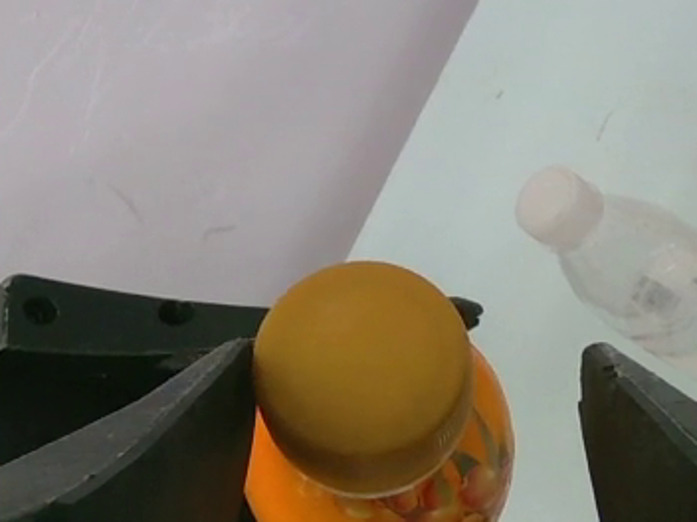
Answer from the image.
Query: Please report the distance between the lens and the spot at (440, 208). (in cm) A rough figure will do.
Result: 73 cm.
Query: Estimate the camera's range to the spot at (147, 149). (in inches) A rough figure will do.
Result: 29 in.
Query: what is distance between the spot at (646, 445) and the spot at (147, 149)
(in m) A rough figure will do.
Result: 0.70 m.
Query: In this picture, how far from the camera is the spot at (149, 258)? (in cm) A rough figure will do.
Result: 78 cm.
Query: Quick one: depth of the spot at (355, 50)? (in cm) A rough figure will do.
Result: 82 cm.
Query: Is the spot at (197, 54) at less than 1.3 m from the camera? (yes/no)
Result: Yes.
